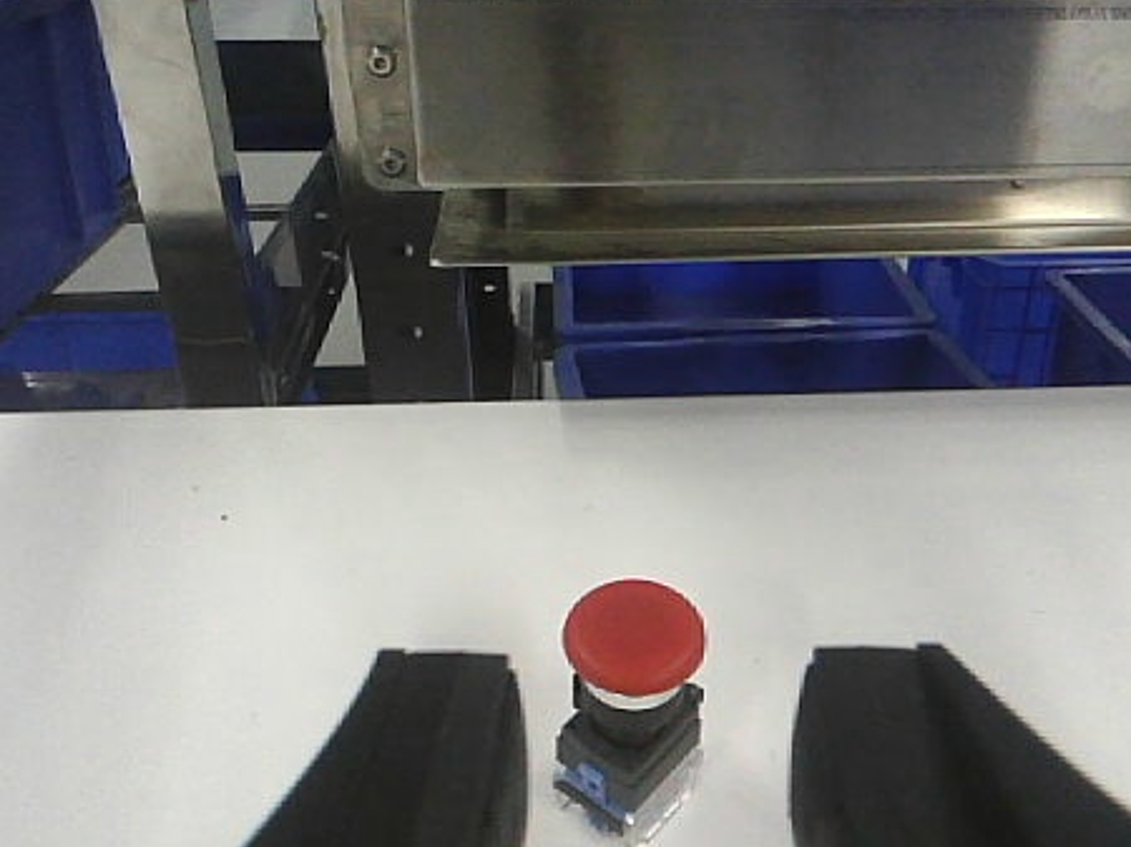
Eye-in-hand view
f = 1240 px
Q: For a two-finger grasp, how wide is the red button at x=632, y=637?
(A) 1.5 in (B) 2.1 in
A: (A) 1.5 in
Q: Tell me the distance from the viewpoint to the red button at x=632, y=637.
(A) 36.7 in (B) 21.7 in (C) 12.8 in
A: (C) 12.8 in
